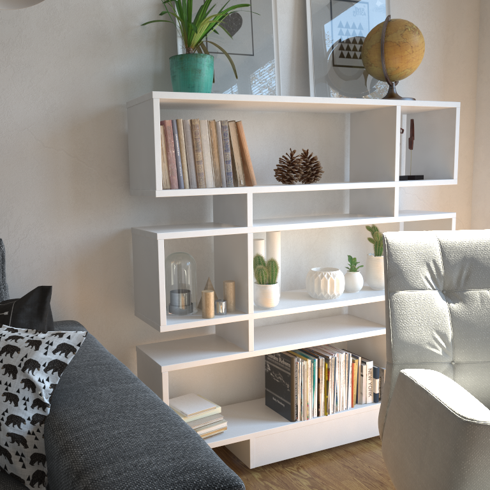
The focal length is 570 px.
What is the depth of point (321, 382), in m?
2.029
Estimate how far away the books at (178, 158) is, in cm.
174.5
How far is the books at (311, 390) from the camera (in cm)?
201.8
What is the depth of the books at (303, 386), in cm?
199.7
